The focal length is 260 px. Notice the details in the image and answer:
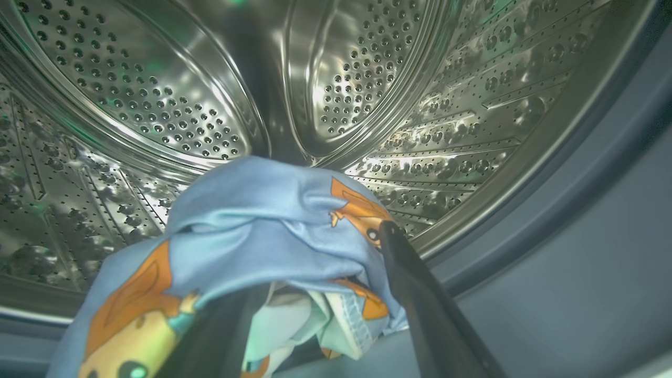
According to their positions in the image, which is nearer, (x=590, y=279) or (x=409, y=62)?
(x=590, y=279)

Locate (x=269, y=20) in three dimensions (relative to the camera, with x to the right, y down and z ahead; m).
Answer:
(-0.071, -0.199, 0.279)

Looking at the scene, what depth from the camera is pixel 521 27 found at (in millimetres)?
229

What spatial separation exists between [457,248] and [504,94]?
192 millimetres

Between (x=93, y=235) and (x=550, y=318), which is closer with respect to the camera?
(x=550, y=318)

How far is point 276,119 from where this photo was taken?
36.1cm

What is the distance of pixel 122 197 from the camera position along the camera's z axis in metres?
0.298

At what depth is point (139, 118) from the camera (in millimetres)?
334

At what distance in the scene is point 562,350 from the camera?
0.295 ft

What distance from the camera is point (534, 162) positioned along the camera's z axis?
122mm

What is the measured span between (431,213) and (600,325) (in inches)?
7.51

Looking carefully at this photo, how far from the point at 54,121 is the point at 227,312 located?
1.252ft

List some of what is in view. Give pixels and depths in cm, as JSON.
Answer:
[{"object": "grey gasket", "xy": [576, 206], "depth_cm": 10.2}]

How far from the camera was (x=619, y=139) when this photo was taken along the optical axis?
9.2cm

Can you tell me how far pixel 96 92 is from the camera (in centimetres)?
30.4

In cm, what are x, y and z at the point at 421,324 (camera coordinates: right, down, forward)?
(2.3, 3.3, 6.8)

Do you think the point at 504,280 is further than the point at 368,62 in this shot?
No

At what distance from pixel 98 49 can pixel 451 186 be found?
0.421 metres
